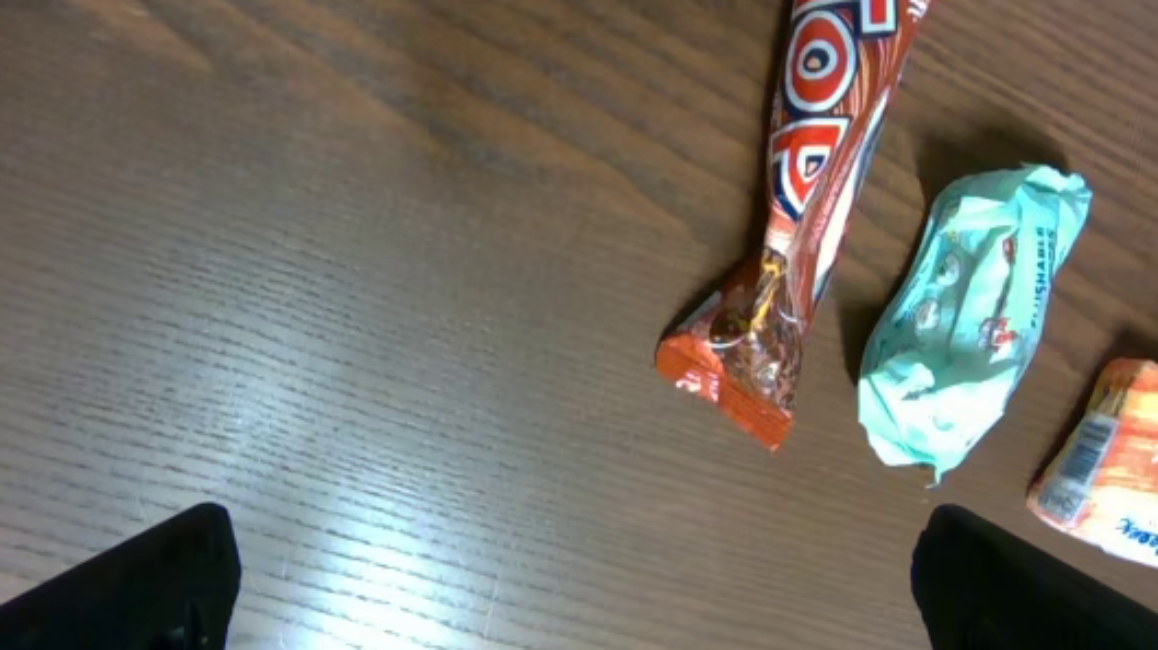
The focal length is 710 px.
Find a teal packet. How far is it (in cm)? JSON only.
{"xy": [951, 349], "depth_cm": 24.3}
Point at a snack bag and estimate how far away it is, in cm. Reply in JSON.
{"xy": [1117, 491], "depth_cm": 27.8}
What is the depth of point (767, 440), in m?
0.241
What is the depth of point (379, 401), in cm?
24.4
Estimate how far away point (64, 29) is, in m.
0.205
